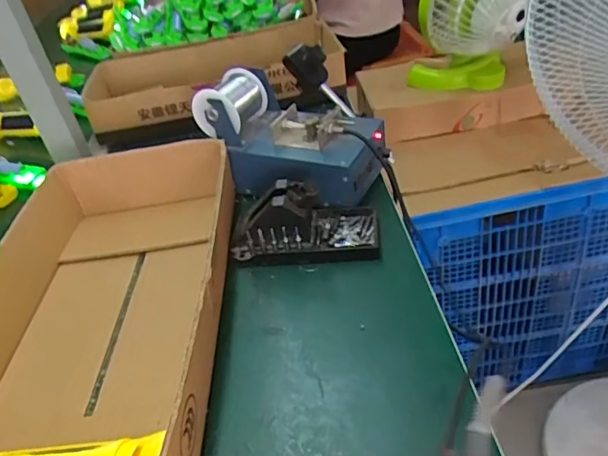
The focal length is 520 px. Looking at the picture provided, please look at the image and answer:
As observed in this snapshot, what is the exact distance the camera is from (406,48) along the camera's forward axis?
162.8 cm

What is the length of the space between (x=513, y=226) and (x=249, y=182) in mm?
523

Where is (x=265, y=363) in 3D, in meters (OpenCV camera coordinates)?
(-0.034, 0.118, 0.458)

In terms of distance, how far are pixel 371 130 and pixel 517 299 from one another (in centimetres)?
60.0

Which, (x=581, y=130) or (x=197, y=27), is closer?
(x=581, y=130)

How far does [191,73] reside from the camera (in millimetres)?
1025

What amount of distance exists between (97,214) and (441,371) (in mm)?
460

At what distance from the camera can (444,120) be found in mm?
1066

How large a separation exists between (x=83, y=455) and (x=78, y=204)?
37.2 centimetres

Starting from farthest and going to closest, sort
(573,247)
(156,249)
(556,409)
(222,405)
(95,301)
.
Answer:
1. (556,409)
2. (573,247)
3. (156,249)
4. (95,301)
5. (222,405)

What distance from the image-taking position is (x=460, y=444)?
26.6 centimetres

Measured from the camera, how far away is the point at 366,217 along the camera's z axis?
1.925 feet

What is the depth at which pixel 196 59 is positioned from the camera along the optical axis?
1007mm

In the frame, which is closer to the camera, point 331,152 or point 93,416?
point 93,416

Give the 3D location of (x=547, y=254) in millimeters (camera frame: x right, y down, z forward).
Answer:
(455, 50, 976)

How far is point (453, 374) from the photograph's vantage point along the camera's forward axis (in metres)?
0.424

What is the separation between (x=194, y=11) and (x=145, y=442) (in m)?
0.826

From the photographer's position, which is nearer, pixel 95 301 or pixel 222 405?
pixel 222 405

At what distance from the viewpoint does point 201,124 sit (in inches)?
24.94

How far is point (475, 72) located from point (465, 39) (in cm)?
7.8

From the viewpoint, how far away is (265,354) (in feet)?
1.526

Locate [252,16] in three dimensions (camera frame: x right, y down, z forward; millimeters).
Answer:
(-96, -396, 980)

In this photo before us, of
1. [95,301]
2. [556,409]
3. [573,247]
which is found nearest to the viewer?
[95,301]
